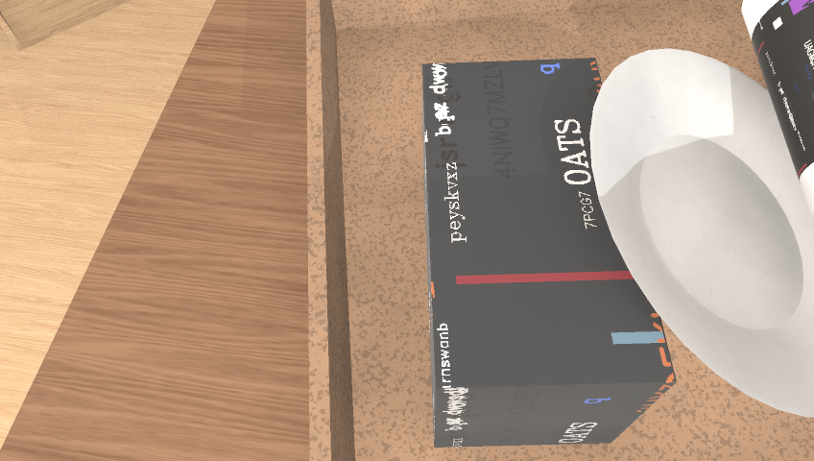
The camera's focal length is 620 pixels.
(1) Check which of the box at (527, 264) and the plate at (711, 217) is farther from the camera.
Solution: The plate.
(2) 0.2 m — is point (336, 78) closer than that to the camera? Yes or no?
Solution: No.
(3) How far does point (454, 279) lie from the point of view of this shot?
Solution: 0.194 m.
(4) Using depth, how far is the plate at (711, 217) from point (709, 252)?
Solution: 0.016 m.
(5) how far away is point (616, 424) from the camera in this shot
Solution: 0.215 m.
(6) I want to know how far point (102, 125) is from the camera.
Solution: 1.368 m.
(7) Give me the depth of point (709, 252).
Solution: 0.221 m.
